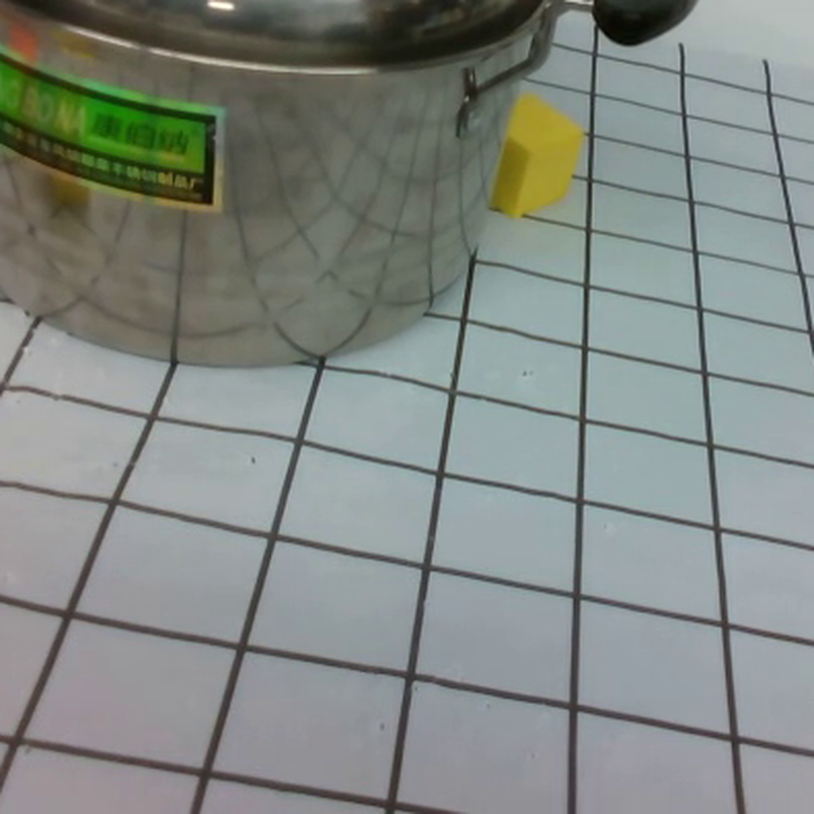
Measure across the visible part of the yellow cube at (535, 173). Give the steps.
True span ~ 5.0 cm
Opposite edges: (526, 212), (553, 107)
Span in the image = sqrt((553 - 526)**2 + (212 - 107)**2) = 108 px
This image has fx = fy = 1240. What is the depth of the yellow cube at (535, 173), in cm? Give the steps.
Distance = focal length * true span / span in the image = 1240 * 5.0 / 108 = 57.4 cm
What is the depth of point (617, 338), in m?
0.53
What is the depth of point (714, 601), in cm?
43.5
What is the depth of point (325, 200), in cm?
41.9
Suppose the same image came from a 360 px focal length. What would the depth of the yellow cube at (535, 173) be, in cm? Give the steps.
Distance = focal length * true span / span in the image = 360 * 5.0 / 108 = 16.7 cm
